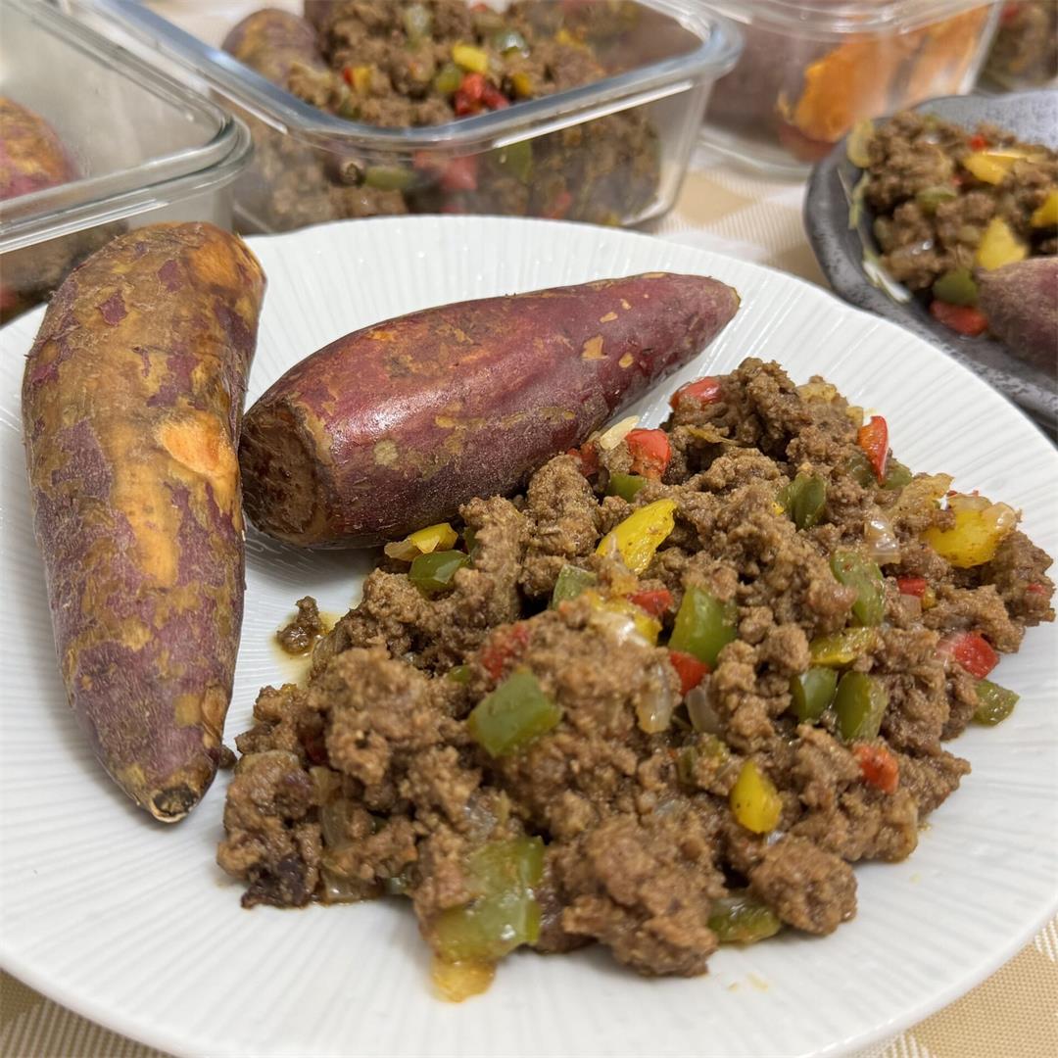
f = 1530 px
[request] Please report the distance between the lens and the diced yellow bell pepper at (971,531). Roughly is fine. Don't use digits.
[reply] three hundred seventy-two millimetres
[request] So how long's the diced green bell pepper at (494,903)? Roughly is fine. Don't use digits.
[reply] twenty-eight millimetres
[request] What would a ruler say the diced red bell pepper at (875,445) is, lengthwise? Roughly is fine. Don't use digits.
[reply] seventeen millimetres
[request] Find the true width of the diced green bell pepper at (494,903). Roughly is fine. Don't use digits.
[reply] eighteen millimetres
